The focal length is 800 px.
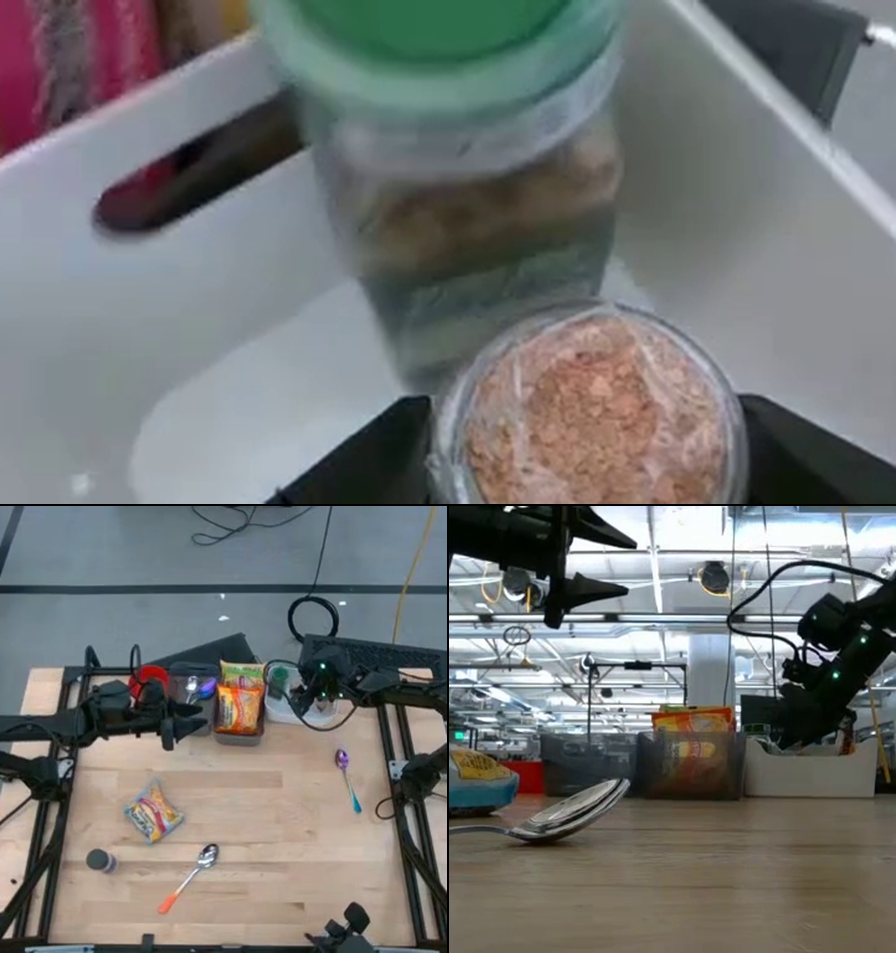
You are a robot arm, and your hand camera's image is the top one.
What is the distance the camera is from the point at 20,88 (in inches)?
4.70

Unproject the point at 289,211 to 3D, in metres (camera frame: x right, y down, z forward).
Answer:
(-0.031, -0.008, 0.160)

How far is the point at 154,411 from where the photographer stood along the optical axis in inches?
7.21

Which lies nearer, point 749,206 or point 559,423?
point 559,423

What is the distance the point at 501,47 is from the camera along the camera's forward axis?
0.286 ft

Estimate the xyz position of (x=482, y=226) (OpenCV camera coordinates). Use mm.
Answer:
(5, -3, 107)

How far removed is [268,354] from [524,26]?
0.121 meters

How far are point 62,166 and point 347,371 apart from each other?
81 millimetres

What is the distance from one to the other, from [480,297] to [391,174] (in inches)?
1.45

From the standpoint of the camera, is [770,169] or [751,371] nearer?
[770,169]

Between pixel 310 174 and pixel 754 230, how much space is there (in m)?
0.082

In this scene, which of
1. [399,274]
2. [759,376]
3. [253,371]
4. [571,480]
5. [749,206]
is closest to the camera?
[571,480]

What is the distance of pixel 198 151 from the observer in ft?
0.482

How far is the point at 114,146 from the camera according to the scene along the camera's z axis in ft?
0.412

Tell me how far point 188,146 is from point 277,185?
0.017 m

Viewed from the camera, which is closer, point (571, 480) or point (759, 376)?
point (571, 480)

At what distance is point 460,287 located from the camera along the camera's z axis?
0.393 ft

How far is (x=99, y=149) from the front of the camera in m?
0.125

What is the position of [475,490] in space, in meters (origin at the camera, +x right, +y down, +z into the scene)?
(0.003, 0.027, 0.088)

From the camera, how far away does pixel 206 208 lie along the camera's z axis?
0.483 feet

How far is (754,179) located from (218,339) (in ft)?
0.388

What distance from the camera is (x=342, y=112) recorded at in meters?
0.088

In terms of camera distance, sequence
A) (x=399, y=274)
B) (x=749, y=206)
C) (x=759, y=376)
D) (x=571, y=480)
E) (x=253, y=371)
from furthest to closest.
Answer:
(x=253, y=371)
(x=759, y=376)
(x=749, y=206)
(x=399, y=274)
(x=571, y=480)
